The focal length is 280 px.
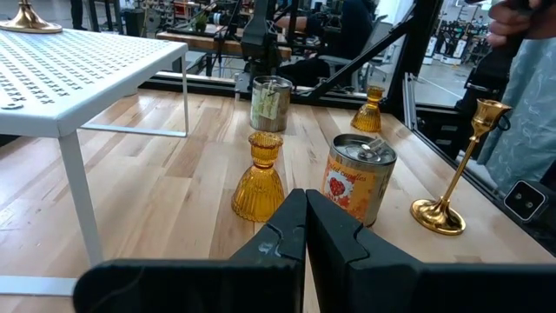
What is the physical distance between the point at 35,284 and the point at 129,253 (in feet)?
0.23

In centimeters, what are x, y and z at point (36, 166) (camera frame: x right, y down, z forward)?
(-32.7, 1.0, 37.4)

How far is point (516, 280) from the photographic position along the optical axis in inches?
1.38

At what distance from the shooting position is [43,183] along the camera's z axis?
0.34m

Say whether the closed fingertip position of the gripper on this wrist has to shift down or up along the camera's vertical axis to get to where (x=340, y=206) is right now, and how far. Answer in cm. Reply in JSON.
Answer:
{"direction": "down", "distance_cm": 3.8}

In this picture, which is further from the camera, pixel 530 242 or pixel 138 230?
pixel 530 242

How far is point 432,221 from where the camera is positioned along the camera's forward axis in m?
0.36

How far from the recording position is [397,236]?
0.34 meters

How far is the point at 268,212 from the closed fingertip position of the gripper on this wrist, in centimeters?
22.8

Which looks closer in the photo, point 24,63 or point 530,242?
point 24,63

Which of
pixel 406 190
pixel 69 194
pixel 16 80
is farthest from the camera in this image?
pixel 406 190

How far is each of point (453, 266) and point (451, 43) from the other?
3997 mm

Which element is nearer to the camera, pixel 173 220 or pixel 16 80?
pixel 16 80

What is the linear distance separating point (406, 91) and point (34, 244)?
0.75m

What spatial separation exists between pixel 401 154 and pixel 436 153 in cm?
8.5

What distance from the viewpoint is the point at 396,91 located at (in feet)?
2.44

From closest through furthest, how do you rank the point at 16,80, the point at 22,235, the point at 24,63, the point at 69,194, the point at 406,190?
the point at 16,80 < the point at 24,63 < the point at 22,235 < the point at 69,194 < the point at 406,190

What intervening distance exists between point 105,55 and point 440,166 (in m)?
0.55

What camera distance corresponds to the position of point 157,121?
0.55m

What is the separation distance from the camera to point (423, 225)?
36.3 cm

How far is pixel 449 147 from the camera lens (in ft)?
2.44

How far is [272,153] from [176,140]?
0.803ft

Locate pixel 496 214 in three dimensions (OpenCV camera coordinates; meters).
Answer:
(0.315, 0.081, 0.406)

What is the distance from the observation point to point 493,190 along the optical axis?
44.9 cm

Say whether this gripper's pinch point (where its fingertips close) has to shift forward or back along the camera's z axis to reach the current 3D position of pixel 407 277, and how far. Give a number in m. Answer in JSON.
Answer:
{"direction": "back", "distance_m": 0.073}

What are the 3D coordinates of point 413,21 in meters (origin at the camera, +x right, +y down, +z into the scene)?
(0.320, -0.331, 0.671)

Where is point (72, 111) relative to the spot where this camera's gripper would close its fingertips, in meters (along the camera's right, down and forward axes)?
(-0.136, -0.048, 0.060)
